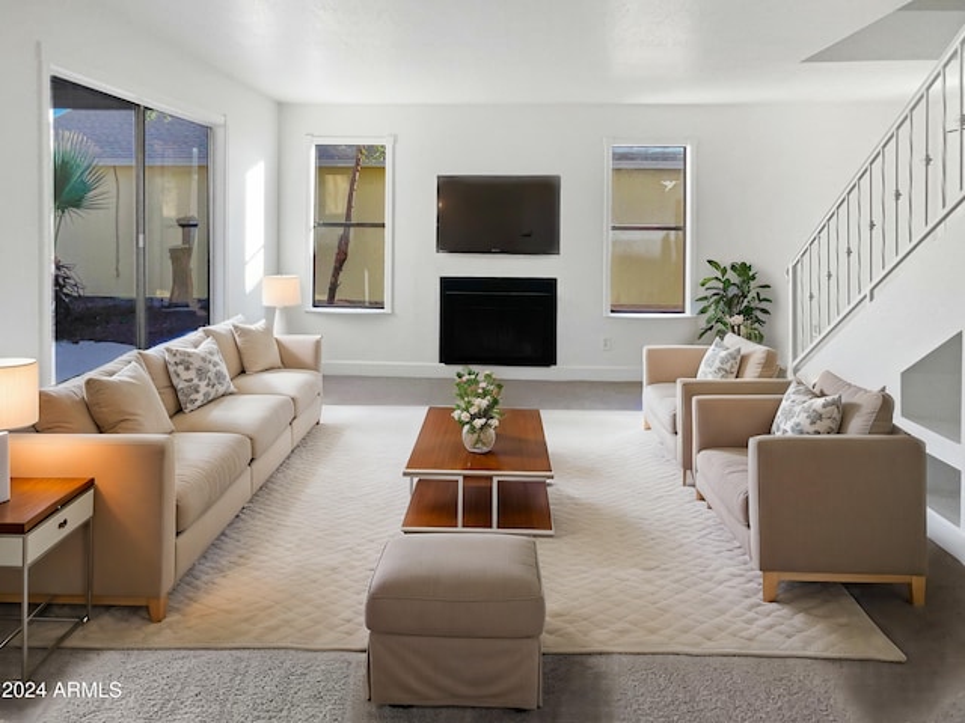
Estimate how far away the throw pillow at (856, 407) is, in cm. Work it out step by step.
Edge pixels: (813, 387), (893, 412)
Physical span ≈ 36.1 cm
Span in pixels = √((893 − 813)² + (412 − 387)²) = 84 px
Focal length ≈ 910 px
Depth = focal length × physical span / span in pixels = 910 × 36.1 / 84 = 391.1 cm
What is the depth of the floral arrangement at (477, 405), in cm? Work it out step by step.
Edge pixels: (473, 369), (474, 435)
Physical span ≈ 35.2 cm
Span in pixels = √((474 − 473)² + (435 − 369)²) = 66 px
Depth = focal length × physical span / span in pixels = 910 × 35.2 / 66 = 485.3 cm
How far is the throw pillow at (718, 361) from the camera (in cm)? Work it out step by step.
Edge pixels: (701, 359), (740, 359)
Physical span ≈ 25.2 cm
Span in pixels = 740 − 701 = 39 px
Depth = focal length × physical span / span in pixels = 910 × 25.2 / 39 = 588.0 cm
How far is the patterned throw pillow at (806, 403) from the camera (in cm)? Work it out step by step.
Edge pixels: (775, 414), (842, 414)
Physical span ≈ 30.1 cm
Span in pixels = 842 − 775 = 67 px
Depth = focal length × physical span / span in pixels = 910 × 30.1 / 67 = 408.8 cm
